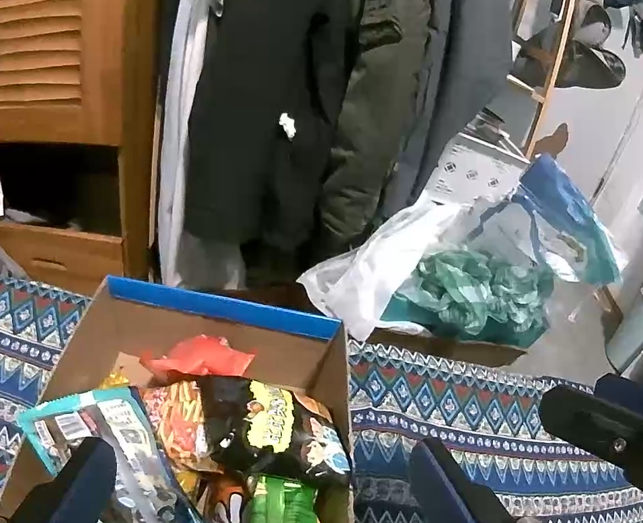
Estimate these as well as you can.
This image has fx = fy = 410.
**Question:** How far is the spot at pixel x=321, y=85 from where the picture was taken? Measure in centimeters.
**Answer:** 57.2 centimeters.

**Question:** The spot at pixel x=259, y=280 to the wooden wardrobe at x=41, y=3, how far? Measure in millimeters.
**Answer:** It's about 739 millimeters.

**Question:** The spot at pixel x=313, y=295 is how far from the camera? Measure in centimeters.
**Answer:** Roughly 64.7 centimeters.

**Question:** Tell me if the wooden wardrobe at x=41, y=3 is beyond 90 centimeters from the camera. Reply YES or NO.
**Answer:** NO

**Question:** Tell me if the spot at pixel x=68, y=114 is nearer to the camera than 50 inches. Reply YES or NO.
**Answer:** YES

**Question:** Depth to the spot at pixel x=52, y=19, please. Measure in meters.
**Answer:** It's roughly 0.487 meters from the lens.

